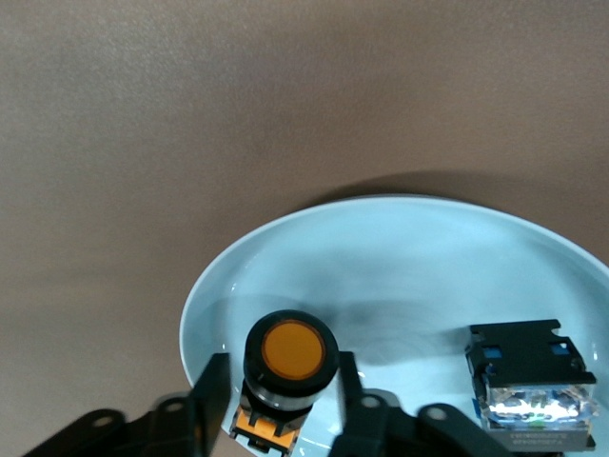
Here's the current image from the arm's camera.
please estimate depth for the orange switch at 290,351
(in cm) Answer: approx. 13 centimeters
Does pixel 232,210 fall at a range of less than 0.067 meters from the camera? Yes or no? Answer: no
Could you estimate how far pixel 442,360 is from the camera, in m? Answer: approx. 0.15 meters
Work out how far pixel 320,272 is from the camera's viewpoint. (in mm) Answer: approx. 142 millimeters
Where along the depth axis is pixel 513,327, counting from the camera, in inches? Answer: approx. 5 inches
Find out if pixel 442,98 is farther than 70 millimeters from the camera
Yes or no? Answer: yes
